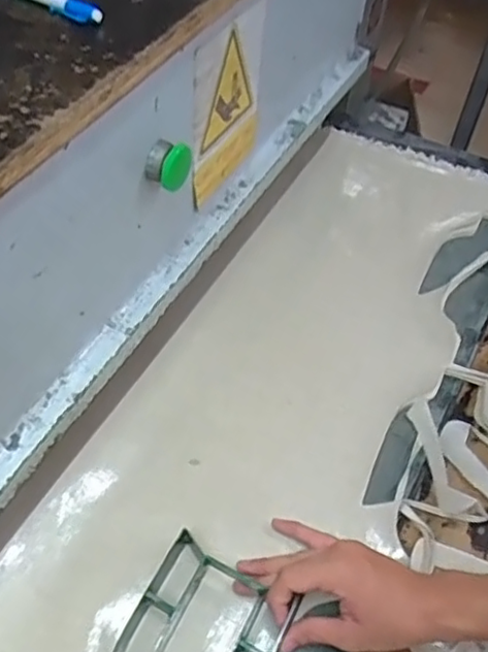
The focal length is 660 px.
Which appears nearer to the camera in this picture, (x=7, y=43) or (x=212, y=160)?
(x=7, y=43)

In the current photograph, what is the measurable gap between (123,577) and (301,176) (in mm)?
557

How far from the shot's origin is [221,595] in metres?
0.537

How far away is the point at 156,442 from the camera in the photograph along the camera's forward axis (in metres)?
0.626

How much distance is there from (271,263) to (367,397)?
0.652 feet

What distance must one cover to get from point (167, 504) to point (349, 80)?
2.001ft

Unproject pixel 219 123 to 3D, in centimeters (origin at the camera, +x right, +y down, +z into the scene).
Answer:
(-2.4, -19.3, 64.6)

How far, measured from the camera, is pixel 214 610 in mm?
531

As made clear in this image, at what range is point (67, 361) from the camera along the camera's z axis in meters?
0.562

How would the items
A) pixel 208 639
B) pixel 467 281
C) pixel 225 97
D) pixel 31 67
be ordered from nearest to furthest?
pixel 31 67, pixel 208 639, pixel 225 97, pixel 467 281

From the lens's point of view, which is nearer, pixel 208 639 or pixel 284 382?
pixel 208 639

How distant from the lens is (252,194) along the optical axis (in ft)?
2.457

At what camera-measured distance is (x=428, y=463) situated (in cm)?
62.9

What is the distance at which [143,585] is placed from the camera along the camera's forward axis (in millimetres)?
537

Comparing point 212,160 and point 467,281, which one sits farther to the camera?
point 467,281

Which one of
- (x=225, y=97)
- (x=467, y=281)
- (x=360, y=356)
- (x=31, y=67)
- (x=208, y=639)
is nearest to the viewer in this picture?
(x=31, y=67)

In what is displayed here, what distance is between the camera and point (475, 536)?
595 mm

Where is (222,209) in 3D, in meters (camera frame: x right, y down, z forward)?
(-0.023, -0.122, 0.711)

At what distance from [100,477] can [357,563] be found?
24.8 centimetres

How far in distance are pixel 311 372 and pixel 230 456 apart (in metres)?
0.132

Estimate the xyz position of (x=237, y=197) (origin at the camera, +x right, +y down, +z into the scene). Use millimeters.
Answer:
(-7, -139, 731)

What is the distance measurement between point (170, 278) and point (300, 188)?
0.298m

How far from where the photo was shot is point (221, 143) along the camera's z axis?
0.670 m
